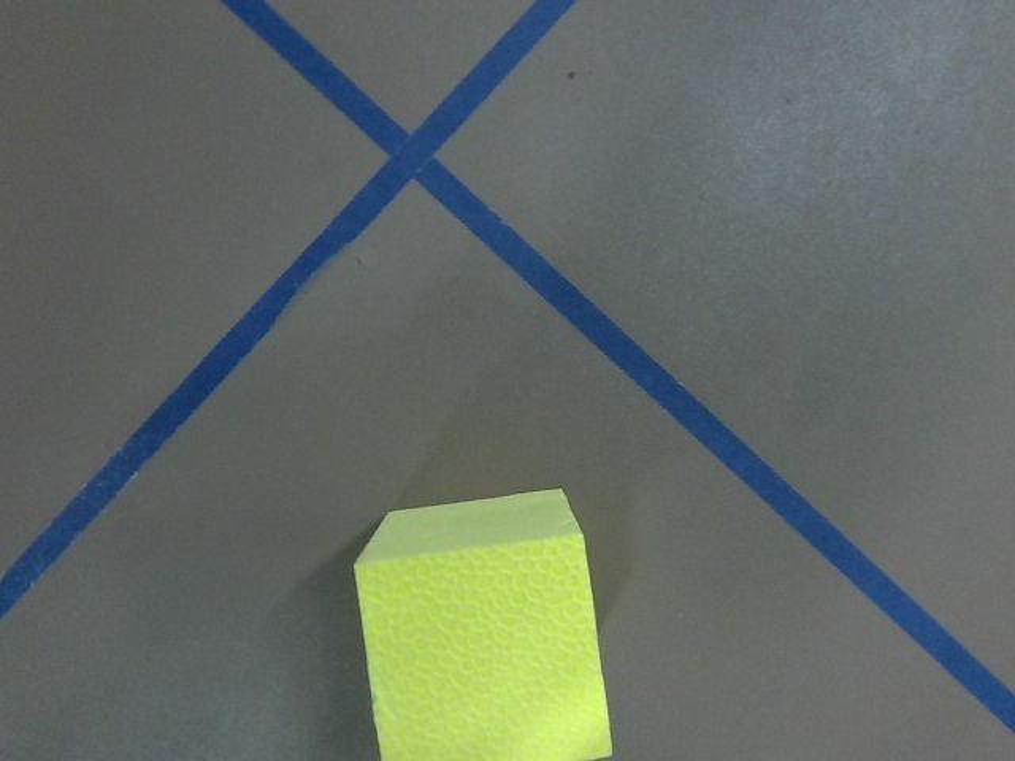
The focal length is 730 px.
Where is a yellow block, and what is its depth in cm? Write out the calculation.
Pixel: (478, 611)
Edge pixels: (367, 652), (595, 622)
Apparent span = √((595 − 367)² + (652 − 622)²) = 230 px
Physical span ≈ 5.9 cm
Depth = focal length × physical span / apparent span = 730 × 5.9 / 230 = 18.7 cm
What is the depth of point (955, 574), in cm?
25.4
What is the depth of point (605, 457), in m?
0.250
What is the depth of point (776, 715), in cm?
25.5
